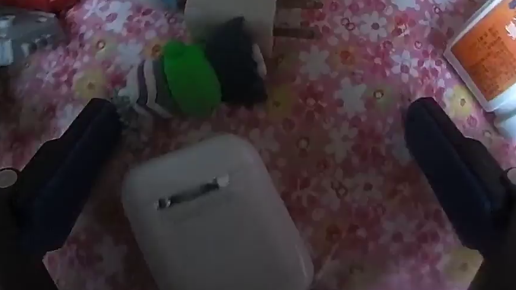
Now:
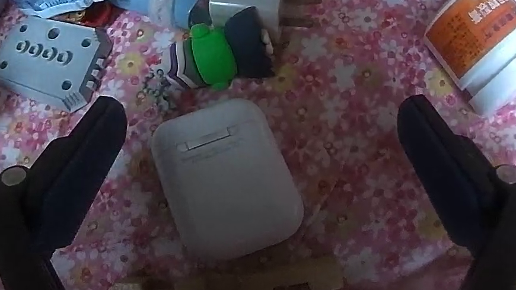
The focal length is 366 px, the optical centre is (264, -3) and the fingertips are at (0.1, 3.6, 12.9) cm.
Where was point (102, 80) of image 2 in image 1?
[58, 104]
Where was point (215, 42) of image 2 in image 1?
[194, 62]
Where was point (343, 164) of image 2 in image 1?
[355, 206]
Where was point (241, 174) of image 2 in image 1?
[237, 234]
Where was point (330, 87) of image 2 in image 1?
[336, 112]
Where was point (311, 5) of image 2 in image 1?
[308, 9]
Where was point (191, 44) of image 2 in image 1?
[164, 66]
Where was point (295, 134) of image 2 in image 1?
[296, 172]
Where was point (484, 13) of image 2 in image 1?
out of view
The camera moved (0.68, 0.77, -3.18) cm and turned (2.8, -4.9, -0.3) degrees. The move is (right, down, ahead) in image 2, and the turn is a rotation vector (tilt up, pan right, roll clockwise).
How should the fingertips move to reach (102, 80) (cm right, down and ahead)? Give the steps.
Match in image 1: (58, 104)
Lens distortion: too large to triangulate
Depth by eye ≈ 15.2 cm
Right of the camera ≈ -7.3 cm
Down from the camera ≈ 3.8 cm
Offset = (right, down, depth) − fingertips = (-7.3, 3.8, 15.2) − (0.1, 3.6, 12.9) = (-7.4, 0.2, 2.3) cm
If I closed now, would that point be between the fingertips? no
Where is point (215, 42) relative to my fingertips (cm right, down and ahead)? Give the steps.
Match in image 1: (194, 62)
Lens distortion: small
Without the rotation = (194, 62) rotated by (-2.8, 4.9, 0.3) degrees = (225, 79)
Disparity in y = 79 − 42 = 37 px
Pixels from centre = 79 − (-3) = 82 px
Depth = (focal length × move down − pixels from centre × move ahead) ÷ disparity = (366 × 0.77 − 82 × (-3.18)) ÷ 37 = (281.82 − (-260.76)) ÷ 37 = 542.58 ÷ 37 = 14.7 cm
Right of the camera = (x − centre x) × depth ÷ focal length = (215 − 264) × 14.7 ÷ 366 = -2.0 cm
Down from the camera = (y − centre y) × depth ÷ focal length = (42 − (-3)) × 14.7 ÷ 366 = 1.8 cm
Offset = (right, down, depth) − fingertips = (-2.0, 1.8, 14.7) − (0.1, 3.6, 12.9) = (-2.1, -1.8, 1.8) cm
If I closed now, would that point be between the fingertips? no
